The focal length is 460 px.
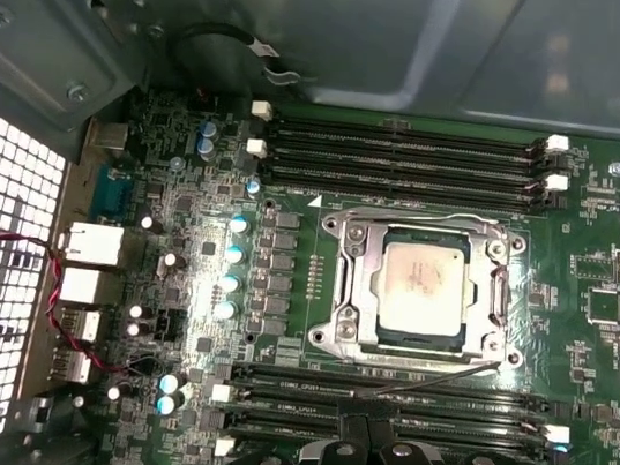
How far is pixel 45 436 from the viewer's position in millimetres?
198

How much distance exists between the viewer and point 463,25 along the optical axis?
6.59 inches

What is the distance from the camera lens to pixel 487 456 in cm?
10.3

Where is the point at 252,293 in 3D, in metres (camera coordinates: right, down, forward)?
(-0.028, 0.030, 0.223)

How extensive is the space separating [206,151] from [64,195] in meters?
0.07

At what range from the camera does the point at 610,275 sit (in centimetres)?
22.2

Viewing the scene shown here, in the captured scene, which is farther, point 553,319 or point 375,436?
point 553,319

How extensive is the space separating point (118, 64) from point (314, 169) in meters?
0.10

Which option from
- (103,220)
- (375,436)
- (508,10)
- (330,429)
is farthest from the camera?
(103,220)

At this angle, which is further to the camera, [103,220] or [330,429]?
[103,220]

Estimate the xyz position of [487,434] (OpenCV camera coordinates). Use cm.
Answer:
(8.1, 9.3, 20.6)

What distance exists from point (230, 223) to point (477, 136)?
5.34 inches

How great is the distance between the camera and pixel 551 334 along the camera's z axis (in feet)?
0.71

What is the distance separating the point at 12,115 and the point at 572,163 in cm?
25.2

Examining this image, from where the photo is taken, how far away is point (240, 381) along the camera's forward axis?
8.27 inches

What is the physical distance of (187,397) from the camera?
0.709ft

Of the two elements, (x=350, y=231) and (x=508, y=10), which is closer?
(x=508, y=10)

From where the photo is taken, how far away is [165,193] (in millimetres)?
234

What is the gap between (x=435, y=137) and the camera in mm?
233

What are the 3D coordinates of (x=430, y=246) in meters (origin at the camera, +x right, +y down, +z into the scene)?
(0.058, 0.007, 0.218)

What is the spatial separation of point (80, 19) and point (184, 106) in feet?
0.30

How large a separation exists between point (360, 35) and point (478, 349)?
149mm

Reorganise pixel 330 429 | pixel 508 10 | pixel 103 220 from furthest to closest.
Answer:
pixel 103 220 > pixel 330 429 > pixel 508 10
